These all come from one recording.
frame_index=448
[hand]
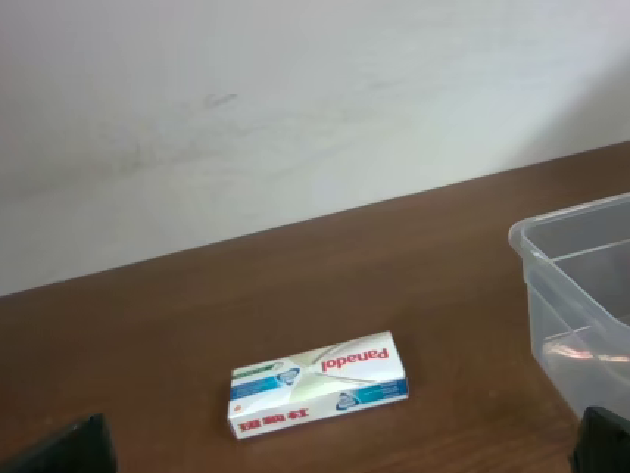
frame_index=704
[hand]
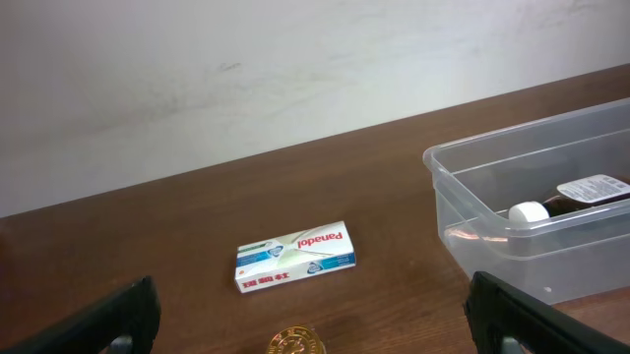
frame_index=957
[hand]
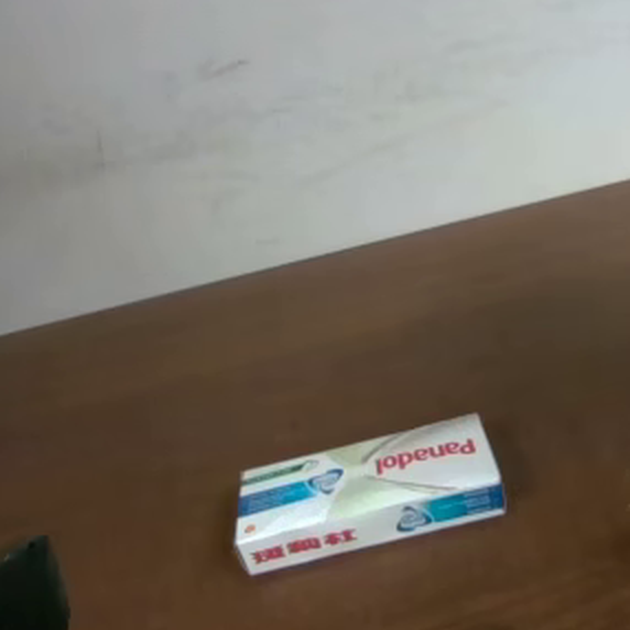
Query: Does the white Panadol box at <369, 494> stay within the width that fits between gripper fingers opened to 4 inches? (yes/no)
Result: yes
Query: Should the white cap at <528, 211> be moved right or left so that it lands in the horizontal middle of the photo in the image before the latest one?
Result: left
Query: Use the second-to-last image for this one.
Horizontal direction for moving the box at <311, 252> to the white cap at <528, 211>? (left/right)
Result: right
